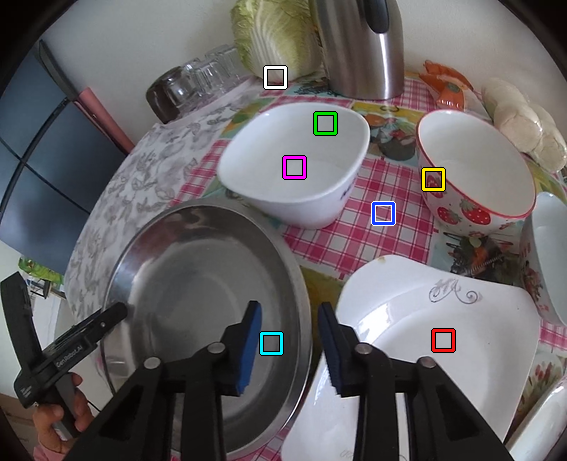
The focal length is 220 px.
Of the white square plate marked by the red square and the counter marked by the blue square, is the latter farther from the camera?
Yes.
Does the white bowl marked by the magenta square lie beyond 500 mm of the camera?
No.
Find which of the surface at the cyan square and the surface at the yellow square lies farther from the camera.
The surface at the cyan square.
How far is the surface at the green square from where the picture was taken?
165 mm.
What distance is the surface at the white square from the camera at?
293 mm.
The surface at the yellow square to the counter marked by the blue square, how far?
60 mm.
